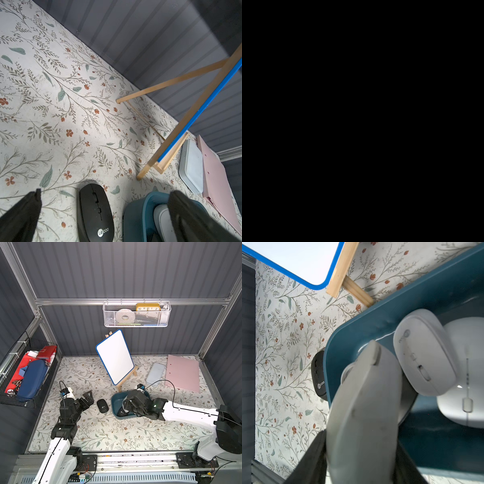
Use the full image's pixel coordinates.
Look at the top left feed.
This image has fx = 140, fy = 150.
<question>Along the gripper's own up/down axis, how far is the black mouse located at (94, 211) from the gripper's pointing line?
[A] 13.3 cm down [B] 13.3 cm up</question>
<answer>A</answer>
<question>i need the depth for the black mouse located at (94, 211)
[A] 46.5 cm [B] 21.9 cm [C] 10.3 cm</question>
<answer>B</answer>
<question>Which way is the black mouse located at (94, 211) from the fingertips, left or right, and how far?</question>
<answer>1.3 cm left</answer>
